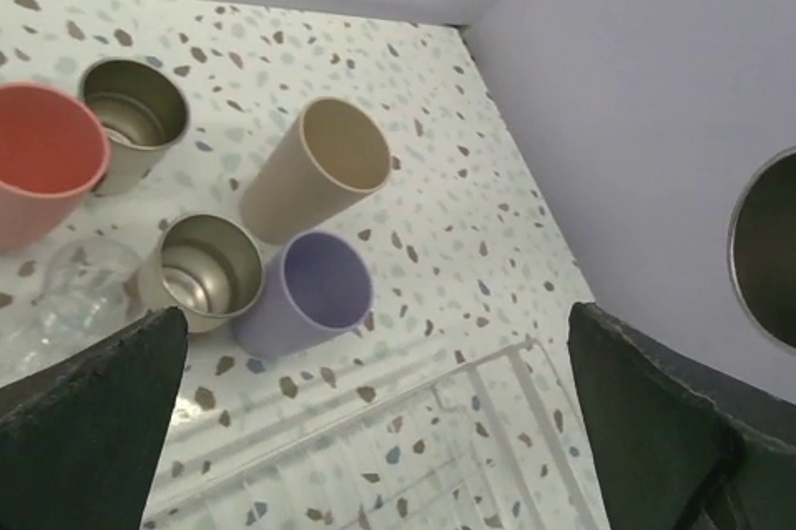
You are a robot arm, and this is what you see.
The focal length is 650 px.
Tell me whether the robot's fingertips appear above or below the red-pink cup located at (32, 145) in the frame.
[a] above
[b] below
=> b
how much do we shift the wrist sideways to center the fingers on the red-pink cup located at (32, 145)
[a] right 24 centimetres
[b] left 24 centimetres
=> b
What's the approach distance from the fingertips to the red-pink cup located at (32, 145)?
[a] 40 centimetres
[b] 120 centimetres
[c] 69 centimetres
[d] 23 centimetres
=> d
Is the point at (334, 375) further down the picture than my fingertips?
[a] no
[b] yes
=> b
